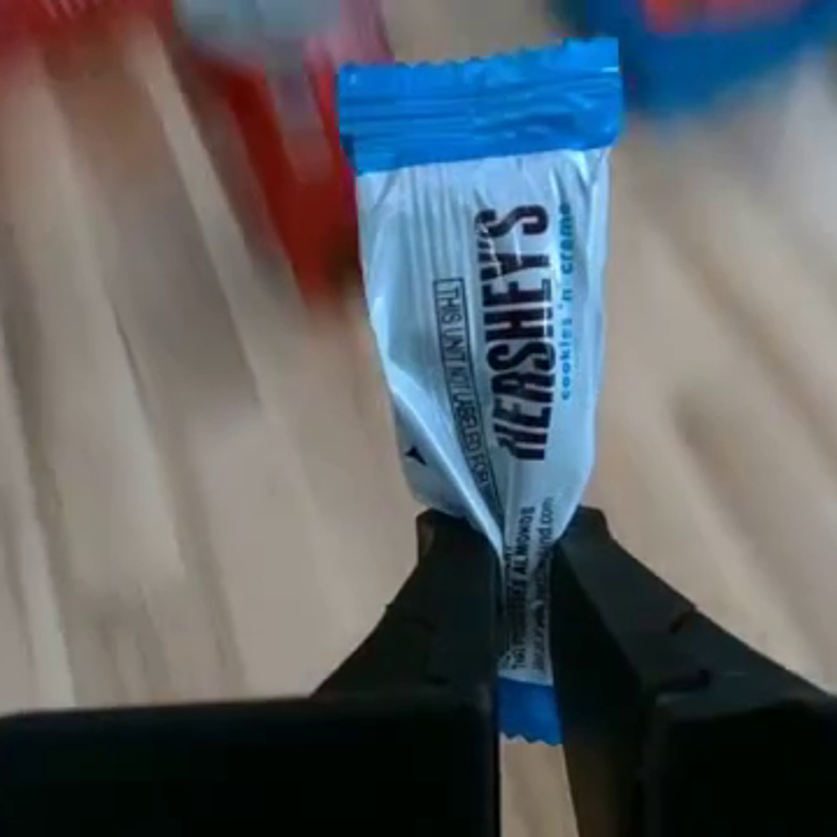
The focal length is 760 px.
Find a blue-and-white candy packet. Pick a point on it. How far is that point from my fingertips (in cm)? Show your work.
Where the fingertips would meet: at (540, 547), depth ≈ 10.9 cm
Blue-and-white candy packet: at (487, 303), depth ≈ 9.2 cm
Ahead = object depth − fingertip depth = 9.2 − 10.9 = -1.7 cm
Right of the fingertips ≈ -0.8 cm
Down from the fingertips ≈ -3.3 cm
Distance = √(ahead² + right² + down²) = √((-1.7)² + (-0.8)² + (-3.3)²) = 3.8 cm
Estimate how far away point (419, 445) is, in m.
0.098
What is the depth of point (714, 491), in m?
0.266
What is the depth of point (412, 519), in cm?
26.2
